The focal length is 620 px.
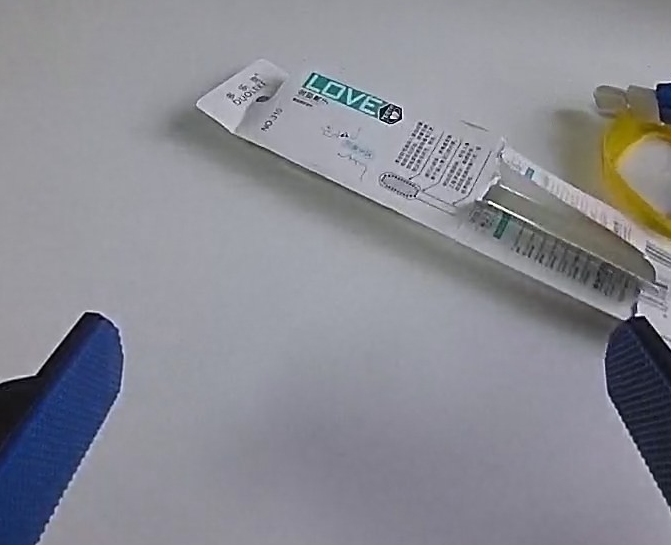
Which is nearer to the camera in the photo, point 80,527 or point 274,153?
point 80,527

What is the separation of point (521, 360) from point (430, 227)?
6.5cm

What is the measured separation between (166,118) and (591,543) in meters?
0.272

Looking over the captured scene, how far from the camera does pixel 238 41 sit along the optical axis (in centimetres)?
32.1

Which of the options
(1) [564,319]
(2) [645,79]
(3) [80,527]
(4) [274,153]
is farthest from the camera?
(2) [645,79]

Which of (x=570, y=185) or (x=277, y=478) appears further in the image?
(x=570, y=185)

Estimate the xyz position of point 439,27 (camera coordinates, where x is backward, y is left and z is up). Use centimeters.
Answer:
(-32.1, -5.9, 13.7)

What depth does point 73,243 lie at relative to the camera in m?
0.265

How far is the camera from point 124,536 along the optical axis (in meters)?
0.207

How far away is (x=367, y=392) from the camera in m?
0.231

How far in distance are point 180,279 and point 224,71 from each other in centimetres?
12.3

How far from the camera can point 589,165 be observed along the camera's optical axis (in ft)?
0.900

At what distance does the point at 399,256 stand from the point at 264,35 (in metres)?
0.156

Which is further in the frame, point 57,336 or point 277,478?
point 57,336

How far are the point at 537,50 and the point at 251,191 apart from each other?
177 millimetres

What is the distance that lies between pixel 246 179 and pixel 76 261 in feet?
0.288

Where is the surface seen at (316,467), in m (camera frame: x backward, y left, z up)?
(-0.219, 0.007, -0.073)

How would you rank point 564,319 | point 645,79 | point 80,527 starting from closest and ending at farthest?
1. point 80,527
2. point 564,319
3. point 645,79

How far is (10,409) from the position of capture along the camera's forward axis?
0.083 m

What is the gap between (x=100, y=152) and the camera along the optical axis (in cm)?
28.9

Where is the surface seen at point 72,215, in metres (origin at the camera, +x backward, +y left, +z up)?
(-0.272, 0.125, 0.023)

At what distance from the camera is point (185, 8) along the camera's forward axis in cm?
33.8

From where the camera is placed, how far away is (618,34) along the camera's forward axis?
31.6 centimetres
